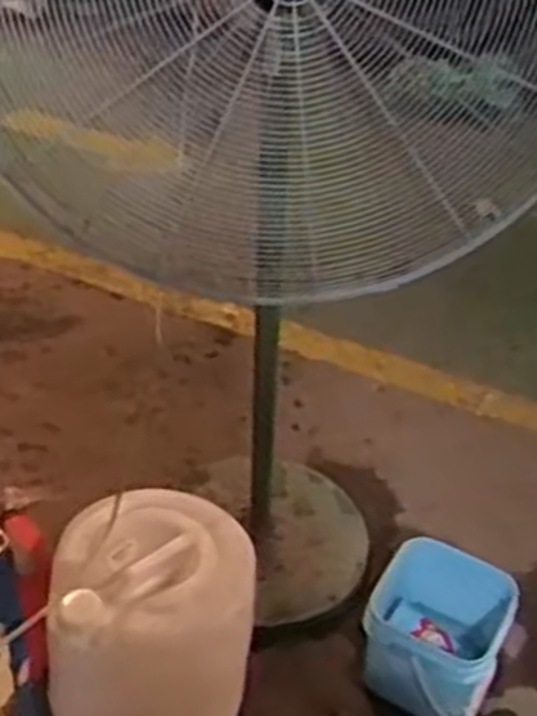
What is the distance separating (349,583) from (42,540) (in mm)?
562

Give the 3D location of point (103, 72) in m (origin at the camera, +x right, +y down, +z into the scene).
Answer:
(-0.174, -0.302, 1.080)

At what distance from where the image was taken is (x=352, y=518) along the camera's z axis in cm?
199.4

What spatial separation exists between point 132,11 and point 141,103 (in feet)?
0.305

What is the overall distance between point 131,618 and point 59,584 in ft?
0.409

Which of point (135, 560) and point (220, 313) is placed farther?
point (220, 313)

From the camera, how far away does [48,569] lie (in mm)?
1574

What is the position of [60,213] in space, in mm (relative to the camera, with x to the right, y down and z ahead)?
(-235, -163, 1157)

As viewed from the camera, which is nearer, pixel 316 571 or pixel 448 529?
pixel 316 571

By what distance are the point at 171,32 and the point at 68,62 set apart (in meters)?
0.129

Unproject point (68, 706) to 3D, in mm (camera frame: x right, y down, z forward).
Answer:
(-300, 521, 1546)

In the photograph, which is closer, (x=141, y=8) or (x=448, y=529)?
(x=141, y=8)

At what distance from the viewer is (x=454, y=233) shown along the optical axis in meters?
1.125

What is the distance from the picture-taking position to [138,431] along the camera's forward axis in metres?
2.153

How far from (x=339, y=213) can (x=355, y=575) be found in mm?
905

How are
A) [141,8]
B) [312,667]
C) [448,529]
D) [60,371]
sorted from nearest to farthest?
[141,8]
[312,667]
[60,371]
[448,529]

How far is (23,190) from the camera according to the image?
115.9 centimetres

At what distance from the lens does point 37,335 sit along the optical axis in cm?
231.4

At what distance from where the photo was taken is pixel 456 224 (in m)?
1.116

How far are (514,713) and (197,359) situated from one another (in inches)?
42.79

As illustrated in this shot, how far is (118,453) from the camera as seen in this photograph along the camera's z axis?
2149 millimetres

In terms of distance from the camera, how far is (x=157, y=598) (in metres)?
1.495

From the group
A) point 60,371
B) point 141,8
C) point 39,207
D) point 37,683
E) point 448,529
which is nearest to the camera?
point 141,8
